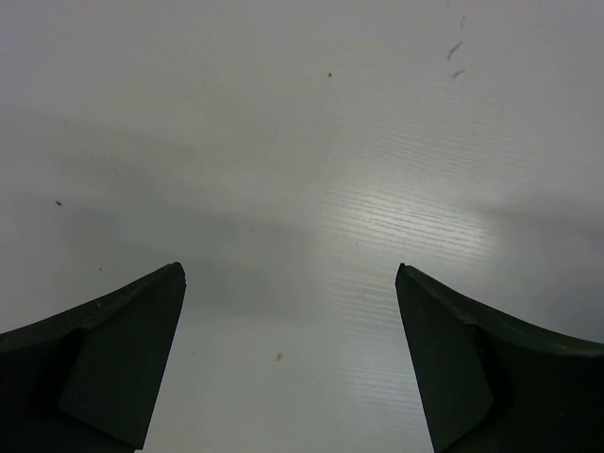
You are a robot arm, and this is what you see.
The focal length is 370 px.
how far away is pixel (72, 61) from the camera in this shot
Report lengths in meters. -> about 0.253m
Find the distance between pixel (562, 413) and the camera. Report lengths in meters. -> about 0.058m
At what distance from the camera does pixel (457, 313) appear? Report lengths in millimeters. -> about 93mm
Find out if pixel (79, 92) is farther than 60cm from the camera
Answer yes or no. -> no
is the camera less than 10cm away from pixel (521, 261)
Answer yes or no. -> no
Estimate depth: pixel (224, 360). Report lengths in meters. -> about 0.275m
